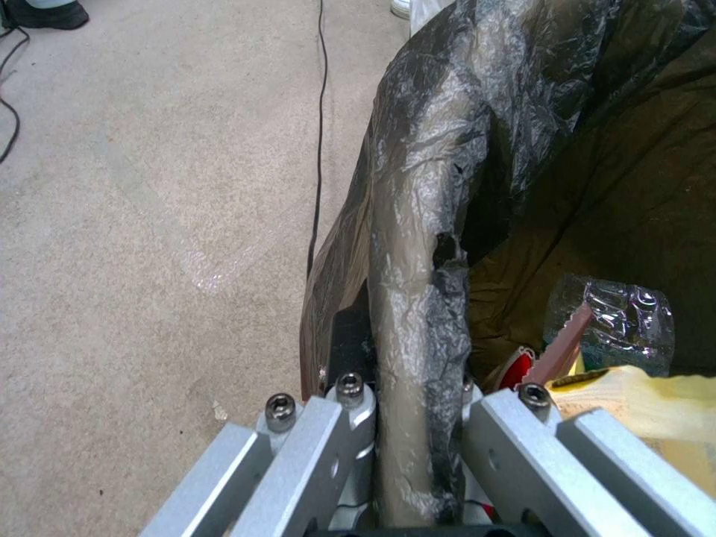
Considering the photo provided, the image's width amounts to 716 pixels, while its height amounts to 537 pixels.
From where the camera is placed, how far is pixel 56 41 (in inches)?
41.92

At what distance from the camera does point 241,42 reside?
42.47 inches

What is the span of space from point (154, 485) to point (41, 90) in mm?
920

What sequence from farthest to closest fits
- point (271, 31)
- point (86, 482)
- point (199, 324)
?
point (271, 31) → point (199, 324) → point (86, 482)

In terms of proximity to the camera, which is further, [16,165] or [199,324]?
[16,165]

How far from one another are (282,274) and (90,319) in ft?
1.055

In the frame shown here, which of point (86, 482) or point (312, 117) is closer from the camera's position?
point (86, 482)

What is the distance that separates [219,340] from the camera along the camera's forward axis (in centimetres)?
59.2

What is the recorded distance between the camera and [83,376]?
0.555 metres

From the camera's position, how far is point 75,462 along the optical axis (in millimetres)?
494

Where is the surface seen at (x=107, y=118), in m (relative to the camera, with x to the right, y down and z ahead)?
(-0.611, -0.285, 0.885)

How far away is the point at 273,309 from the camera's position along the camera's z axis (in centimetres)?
62.6

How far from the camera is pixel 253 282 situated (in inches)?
25.66

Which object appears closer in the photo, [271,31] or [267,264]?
[267,264]

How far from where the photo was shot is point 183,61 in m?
1.021

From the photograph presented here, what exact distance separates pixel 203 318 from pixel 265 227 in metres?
0.180

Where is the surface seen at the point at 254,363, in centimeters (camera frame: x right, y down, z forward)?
(-16.1, 10.7, 57.5)

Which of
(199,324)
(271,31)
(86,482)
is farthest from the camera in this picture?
(271,31)

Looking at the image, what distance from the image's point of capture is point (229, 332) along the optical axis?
601 mm

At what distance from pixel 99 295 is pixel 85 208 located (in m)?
0.195

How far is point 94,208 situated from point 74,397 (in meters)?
0.328

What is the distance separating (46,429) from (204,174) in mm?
445

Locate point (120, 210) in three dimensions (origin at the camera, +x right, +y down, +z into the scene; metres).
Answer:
(-0.479, -0.095, 0.732)
